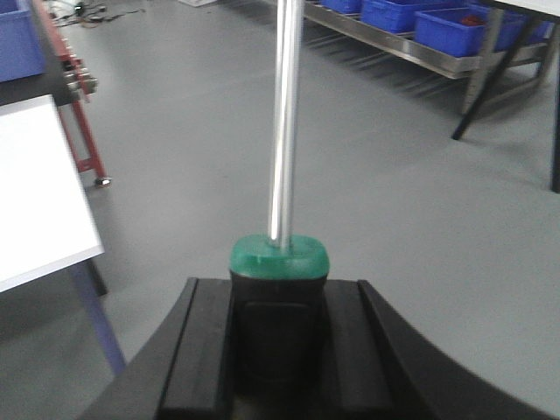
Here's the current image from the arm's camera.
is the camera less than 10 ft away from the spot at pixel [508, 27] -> Yes
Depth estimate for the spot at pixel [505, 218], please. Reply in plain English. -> In this image, the depth of the spot at pixel [505, 218] is roughly 5.9 ft.
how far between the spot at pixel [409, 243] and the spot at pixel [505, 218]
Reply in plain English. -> distance from the spot at pixel [409, 243] to the spot at pixel [505, 218] is roughly 1.4 ft
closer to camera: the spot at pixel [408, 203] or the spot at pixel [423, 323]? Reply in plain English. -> In the comparison between the spot at pixel [408, 203] and the spot at pixel [423, 323], the closer to the camera is the spot at pixel [423, 323].
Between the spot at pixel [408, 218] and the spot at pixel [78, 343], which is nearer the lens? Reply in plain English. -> Of the two, the spot at pixel [78, 343] and the spot at pixel [408, 218], the one nearest the camera is the spot at pixel [78, 343].
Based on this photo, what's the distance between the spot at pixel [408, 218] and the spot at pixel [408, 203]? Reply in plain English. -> The real-world distance between the spot at pixel [408, 218] and the spot at pixel [408, 203] is approximately 0.3 ft.
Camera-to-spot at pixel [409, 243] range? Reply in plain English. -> The spot at pixel [409, 243] is at a depth of 5.6 ft.
